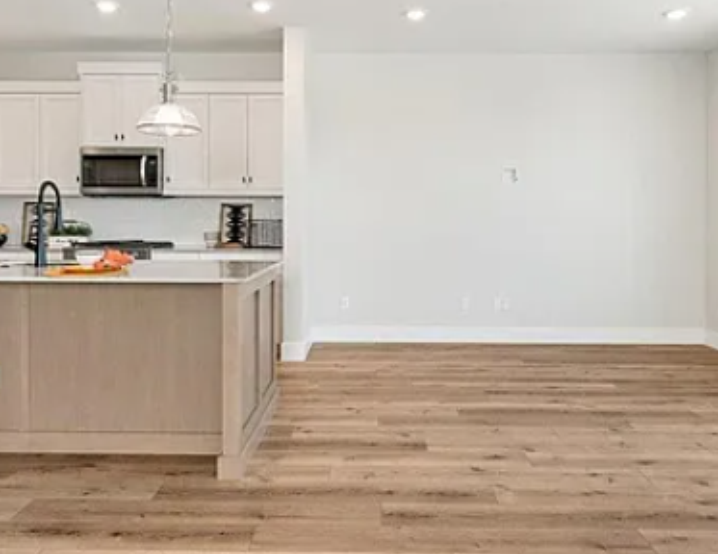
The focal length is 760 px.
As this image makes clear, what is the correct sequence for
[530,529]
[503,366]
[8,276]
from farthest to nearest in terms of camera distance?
[503,366] > [8,276] > [530,529]

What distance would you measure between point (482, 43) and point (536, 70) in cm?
72

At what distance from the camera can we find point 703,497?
10.4 feet

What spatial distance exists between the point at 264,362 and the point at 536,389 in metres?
1.90

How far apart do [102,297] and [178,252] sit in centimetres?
286

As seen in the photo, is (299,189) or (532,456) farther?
(299,189)

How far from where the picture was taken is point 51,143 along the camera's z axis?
248 inches

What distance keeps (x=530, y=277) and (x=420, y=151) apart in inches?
59.8

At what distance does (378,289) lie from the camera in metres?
6.96

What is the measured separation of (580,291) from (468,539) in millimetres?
4740

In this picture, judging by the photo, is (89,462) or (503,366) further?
(503,366)

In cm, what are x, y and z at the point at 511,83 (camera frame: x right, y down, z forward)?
(136, -176, 692)

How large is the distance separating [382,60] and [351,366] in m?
2.85

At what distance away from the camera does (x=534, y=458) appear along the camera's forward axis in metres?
3.60

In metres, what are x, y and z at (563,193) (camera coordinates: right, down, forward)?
(1.83, -0.77, 7.01)

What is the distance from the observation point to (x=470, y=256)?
6995 mm

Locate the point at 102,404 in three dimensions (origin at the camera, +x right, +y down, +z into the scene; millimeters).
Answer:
(-1184, 591, 3440)

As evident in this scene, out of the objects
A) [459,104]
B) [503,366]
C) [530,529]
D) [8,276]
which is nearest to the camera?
[530,529]

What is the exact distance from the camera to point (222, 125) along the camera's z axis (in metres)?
6.25

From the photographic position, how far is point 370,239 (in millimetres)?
6923

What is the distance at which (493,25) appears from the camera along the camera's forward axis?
5.89 m

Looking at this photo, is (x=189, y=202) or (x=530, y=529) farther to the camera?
(x=189, y=202)

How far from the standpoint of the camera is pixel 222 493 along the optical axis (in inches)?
120
